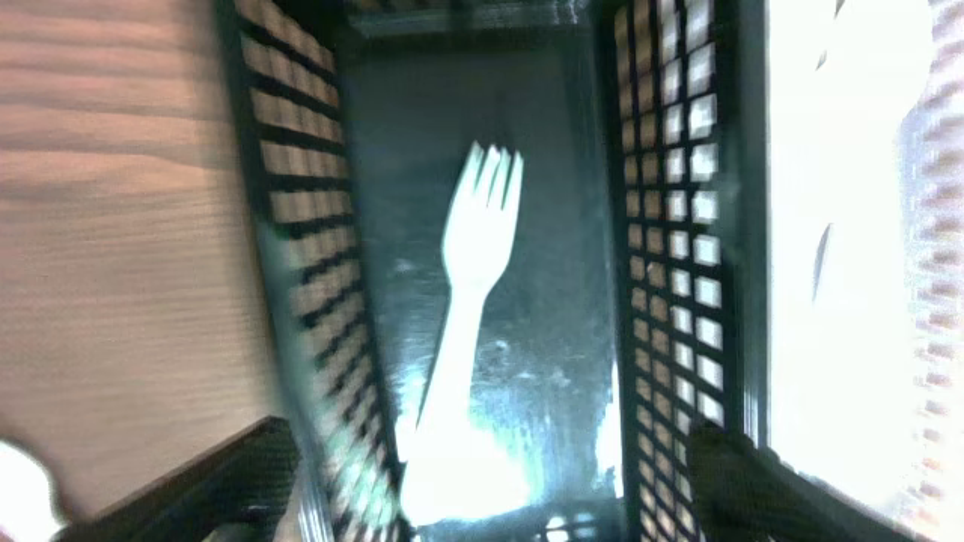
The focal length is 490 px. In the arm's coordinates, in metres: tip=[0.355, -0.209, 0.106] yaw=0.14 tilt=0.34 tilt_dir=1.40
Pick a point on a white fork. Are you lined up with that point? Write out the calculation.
White fork: pixel (481, 258)
Spot straight below the gripper: (455, 317)
Gap right in the image ≈ 0.011 m
Gap up in the image ≈ 0.025 m
Image right, in the arm's axes = (cos(yaw), sin(yaw)) = (cos(0.14), sin(0.14)) = (0.990, 0.140)
Image up, in the arm's axes = (-sin(yaw), cos(yaw)) = (-0.140, 0.990)
Move = gap right × image right + gap up × image up = 0.011 × (0.990, 0.140) + 0.025 × (-0.140, 0.990) = (0.007, 0.026) m
Goal = tip + move = (0.355, -0.209) + (0.007, 0.026) = (0.362, -0.183) m
Length of the move = √(0.007² + 0.026²) = 0.027 m
Lined up (within 0.02 m)? 0.027 ≥ 0.02, so no
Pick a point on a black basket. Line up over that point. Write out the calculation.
Black basket: pixel (286, 226)
Spot straight below the gripper: (455, 317)
Gap right in the image ≈ -0.047 m
Gap up in the image ≈ 0.040 m
Image right, in the arm's axes = (cos(yaw), sin(yaw)) = (cos(0.14), sin(0.14)) = (0.990, 0.140)
Image up, in the arm's axes = (-sin(yaw), cos(yaw)) = (-0.140, 0.990)
Move = gap right × image right + gap up × image up = -0.047 × (0.990, 0.140) + 0.040 × (-0.140, 0.990) = (-0.052, 0.033) m
Goal = tip + move = (0.355, -0.209) + (-0.052, 0.033) = (0.303, -0.176) m
Length of the move = √((-0.052)² + 0.033²) = 0.062 m
Already lined up (within 0.02 m)? 0.062 ≥ 0.02, so no
